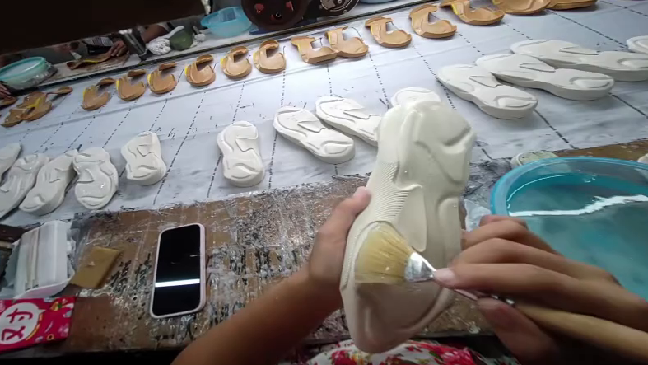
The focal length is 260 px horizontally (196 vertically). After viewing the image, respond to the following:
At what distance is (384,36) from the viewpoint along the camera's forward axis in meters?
0.76

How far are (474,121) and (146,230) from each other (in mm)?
677

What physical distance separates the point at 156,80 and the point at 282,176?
72.5 cm

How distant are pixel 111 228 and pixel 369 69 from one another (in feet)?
2.56

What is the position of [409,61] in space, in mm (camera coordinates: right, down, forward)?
(231, -436, 699)

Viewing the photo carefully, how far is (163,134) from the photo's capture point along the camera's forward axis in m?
0.63

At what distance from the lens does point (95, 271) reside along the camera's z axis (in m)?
0.41

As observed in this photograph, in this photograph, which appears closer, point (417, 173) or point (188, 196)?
point (417, 173)

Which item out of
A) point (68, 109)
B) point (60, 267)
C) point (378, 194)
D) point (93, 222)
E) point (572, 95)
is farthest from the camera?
point (68, 109)

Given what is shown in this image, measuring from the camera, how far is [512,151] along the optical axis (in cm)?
51.5

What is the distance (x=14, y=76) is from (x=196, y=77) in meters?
0.92

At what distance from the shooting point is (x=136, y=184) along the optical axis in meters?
0.54

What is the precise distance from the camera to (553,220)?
39.7cm

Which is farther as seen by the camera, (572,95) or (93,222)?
(572,95)

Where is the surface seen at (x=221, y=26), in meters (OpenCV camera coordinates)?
(-0.413, -0.843, 0.892)

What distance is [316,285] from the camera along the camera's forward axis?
210mm

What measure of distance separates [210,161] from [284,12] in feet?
2.44

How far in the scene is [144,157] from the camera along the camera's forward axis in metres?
0.55

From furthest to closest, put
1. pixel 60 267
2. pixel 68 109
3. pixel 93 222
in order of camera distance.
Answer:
pixel 68 109, pixel 93 222, pixel 60 267

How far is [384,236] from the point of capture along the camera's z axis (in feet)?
0.62

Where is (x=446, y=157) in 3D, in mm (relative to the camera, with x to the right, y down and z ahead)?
(92, -28, 222)

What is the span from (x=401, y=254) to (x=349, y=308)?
0.06 m
